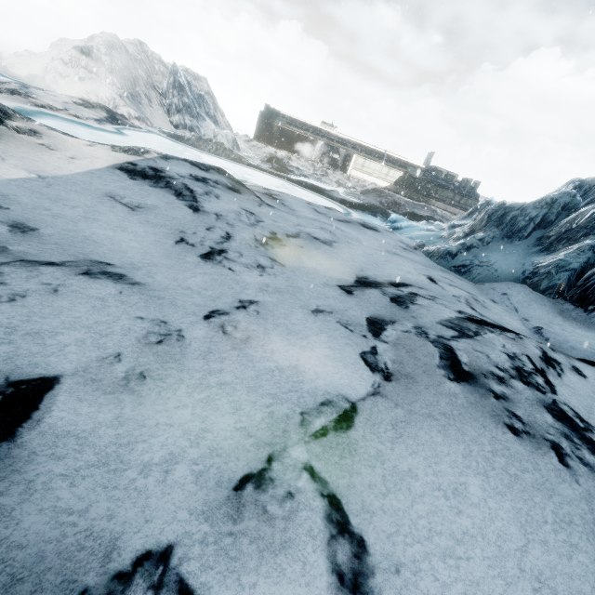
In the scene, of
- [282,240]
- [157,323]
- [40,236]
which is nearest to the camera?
[157,323]

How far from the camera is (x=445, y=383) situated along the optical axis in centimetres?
385

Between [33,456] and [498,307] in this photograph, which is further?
[498,307]

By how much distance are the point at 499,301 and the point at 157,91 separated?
107ft

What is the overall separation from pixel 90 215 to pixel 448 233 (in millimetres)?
14319

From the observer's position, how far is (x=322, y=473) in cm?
228

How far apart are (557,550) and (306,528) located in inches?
86.0

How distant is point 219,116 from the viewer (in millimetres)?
36000

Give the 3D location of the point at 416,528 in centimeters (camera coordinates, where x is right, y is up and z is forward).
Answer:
(88, -171, 221)

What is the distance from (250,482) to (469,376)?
334 cm

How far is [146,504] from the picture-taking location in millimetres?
1722

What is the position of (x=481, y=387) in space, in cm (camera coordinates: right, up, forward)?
(243, -119, 394)

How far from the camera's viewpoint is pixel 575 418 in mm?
3846

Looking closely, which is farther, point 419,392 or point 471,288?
point 471,288

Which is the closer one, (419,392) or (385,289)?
(419,392)

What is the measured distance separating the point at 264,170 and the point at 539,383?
21.0 metres

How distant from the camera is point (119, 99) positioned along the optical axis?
21.0 meters

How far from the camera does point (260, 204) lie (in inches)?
396

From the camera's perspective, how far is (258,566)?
5.33ft

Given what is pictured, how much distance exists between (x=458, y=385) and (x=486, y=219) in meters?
11.7

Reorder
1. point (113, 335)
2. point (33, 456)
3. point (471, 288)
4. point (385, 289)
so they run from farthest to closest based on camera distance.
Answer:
point (471, 288) > point (385, 289) > point (113, 335) > point (33, 456)

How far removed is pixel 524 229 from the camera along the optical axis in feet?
38.5

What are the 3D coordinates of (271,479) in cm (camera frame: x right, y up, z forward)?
(-18, -128, 210)
